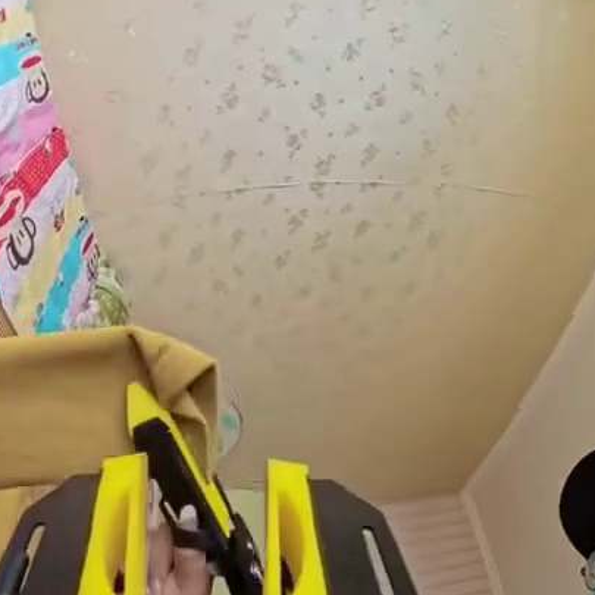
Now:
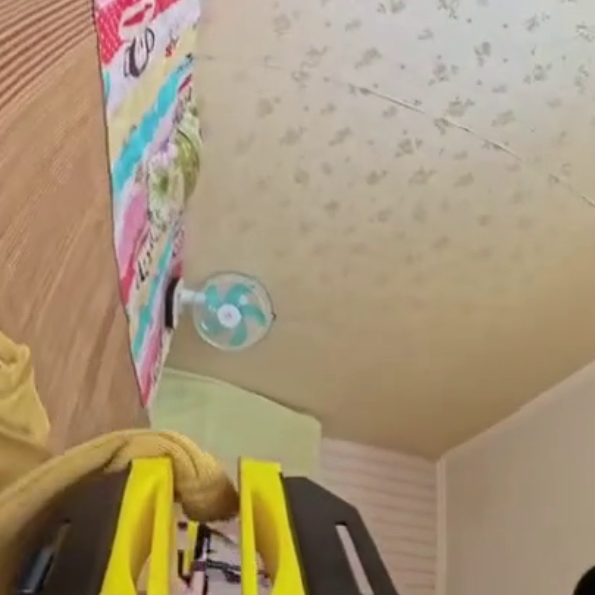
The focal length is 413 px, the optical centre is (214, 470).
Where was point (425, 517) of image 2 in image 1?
[467, 551]
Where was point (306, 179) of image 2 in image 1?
[224, 287]
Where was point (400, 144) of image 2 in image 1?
[289, 222]
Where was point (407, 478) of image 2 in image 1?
[437, 519]
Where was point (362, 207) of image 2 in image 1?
[282, 292]
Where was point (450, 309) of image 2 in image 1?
[404, 348]
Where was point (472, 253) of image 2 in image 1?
[399, 290]
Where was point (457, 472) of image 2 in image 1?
[482, 496]
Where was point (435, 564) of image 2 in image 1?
[493, 593]
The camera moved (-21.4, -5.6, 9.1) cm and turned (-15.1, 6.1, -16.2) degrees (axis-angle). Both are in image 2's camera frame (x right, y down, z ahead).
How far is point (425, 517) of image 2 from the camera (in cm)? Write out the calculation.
In image 1: (467, 551)
Lens distortion: too large to triangulate
Estimated depth ≈ 341.3 cm
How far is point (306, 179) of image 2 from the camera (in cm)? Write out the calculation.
In image 1: (224, 287)
Lens distortion: too large to triangulate
Estimated depth ≈ 143.5 cm
